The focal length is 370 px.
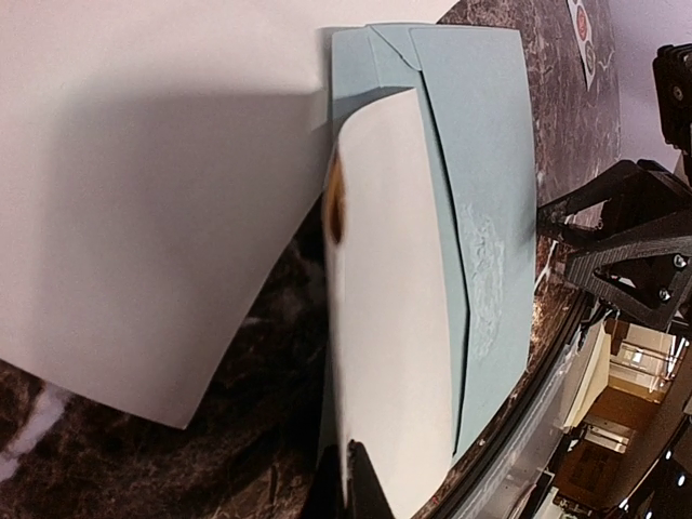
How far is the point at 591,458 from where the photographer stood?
4.20 m

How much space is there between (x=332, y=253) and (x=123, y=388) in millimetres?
56

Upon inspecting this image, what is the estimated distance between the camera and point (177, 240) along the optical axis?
2.56 inches

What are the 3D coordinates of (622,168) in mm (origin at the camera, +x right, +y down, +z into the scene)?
(167, -54, 168)

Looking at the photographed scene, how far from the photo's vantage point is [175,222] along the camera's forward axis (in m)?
0.06

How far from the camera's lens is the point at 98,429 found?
60 millimetres

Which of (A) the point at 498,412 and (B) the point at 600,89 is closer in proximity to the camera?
(A) the point at 498,412

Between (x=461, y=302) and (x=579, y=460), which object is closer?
(x=461, y=302)

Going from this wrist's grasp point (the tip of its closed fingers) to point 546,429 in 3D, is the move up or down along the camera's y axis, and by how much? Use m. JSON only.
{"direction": "down", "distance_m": 0.173}

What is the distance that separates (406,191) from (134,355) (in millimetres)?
80

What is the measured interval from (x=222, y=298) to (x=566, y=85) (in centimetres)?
26.0

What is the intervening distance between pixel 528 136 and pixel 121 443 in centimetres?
20.0

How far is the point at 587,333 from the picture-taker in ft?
1.48

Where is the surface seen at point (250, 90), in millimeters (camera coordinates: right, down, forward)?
(-17, -34, 67)

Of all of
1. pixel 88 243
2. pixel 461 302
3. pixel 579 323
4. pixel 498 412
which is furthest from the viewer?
pixel 579 323

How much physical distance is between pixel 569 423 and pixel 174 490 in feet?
2.65

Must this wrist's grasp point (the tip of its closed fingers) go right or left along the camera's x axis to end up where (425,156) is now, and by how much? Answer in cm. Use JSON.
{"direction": "right", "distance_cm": 2.4}

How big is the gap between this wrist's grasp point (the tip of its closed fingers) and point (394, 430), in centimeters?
4.1

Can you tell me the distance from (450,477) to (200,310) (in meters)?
0.20

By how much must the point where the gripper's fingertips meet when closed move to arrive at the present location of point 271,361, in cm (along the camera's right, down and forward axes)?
(-1.8, -3.0, -0.6)

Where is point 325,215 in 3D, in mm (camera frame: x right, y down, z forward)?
(-3, -11, 86)

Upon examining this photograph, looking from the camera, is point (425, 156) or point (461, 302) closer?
point (425, 156)

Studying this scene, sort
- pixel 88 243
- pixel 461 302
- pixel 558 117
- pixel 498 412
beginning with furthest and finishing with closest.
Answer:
pixel 498 412, pixel 558 117, pixel 461 302, pixel 88 243

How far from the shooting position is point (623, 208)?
0.17m

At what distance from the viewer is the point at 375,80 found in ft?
0.29

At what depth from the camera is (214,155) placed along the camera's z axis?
0.07 meters

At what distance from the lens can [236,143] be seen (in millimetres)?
69
